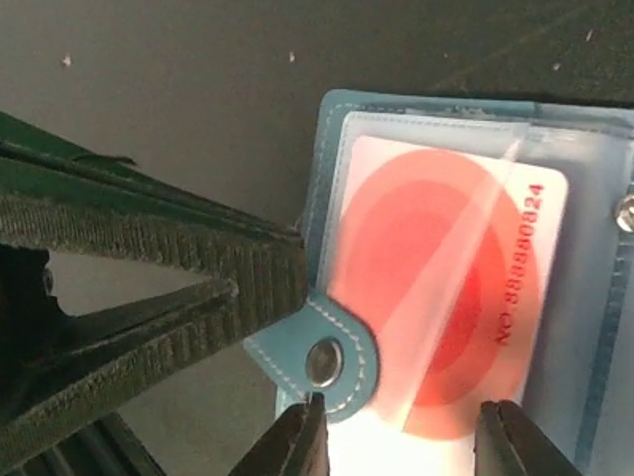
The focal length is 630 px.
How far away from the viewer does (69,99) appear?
0.918 ft

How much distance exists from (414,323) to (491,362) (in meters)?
0.017

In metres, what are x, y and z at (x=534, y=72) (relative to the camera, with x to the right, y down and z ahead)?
(0.040, -0.031, 0.111)

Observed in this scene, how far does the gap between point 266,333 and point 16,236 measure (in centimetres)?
5.6

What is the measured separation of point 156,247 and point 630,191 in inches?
3.24

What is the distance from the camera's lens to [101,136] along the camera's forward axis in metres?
0.253

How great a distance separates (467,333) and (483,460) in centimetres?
2.3

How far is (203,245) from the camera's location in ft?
0.398

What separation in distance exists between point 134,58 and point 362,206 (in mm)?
143

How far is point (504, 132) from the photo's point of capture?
10.4 cm

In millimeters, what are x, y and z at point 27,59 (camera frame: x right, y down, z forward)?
(-142, -89, 321)

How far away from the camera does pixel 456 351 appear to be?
109 mm

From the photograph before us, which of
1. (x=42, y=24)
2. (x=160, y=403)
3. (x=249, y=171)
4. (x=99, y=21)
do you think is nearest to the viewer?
(x=249, y=171)

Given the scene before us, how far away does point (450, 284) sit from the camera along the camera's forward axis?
0.110m

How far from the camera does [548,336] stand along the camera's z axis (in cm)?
10.0

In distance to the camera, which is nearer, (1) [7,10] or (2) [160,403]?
(2) [160,403]

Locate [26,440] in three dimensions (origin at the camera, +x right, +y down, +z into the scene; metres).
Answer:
(-0.054, 0.038, 0.123)

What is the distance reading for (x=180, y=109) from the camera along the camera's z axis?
20.7cm

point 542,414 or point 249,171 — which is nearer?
point 542,414

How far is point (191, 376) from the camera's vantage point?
198mm

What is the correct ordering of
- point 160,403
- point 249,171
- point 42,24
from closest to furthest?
1. point 249,171
2. point 160,403
3. point 42,24

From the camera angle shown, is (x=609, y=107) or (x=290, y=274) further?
(x=290, y=274)

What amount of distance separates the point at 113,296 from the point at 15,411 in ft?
0.391
